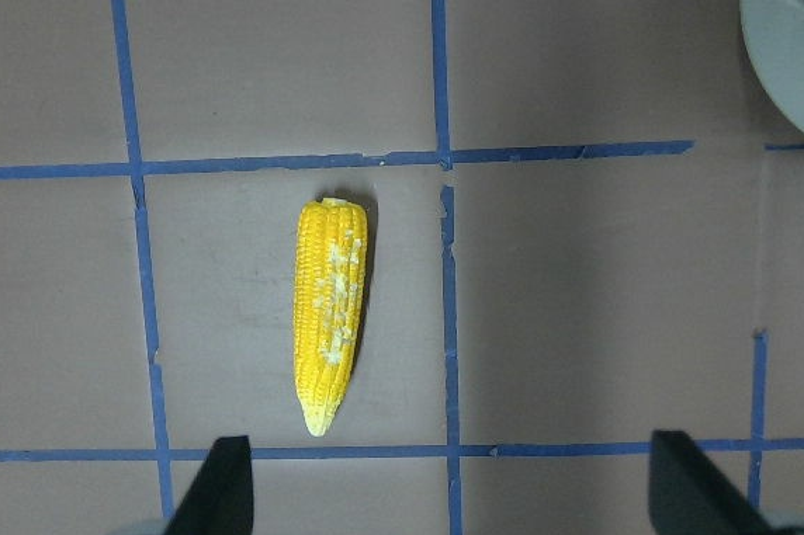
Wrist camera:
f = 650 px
how far left or right do the fingers have to go to be in line with the corn @ 329,275
left 60mm
